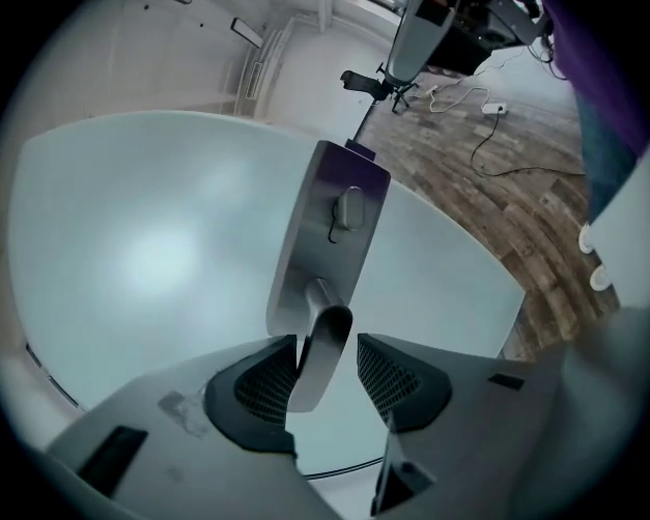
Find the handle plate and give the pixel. column 335, row 233
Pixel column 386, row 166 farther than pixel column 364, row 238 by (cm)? Something like 184.7 cm.
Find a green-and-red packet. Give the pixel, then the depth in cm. I can't answer that: there isn't a green-and-red packet in the photo.
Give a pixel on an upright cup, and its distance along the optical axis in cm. This image doesn't seem to have an upright cup in it.
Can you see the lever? yes
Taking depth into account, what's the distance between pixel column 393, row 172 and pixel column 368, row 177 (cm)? They're about 215.2 cm apart.
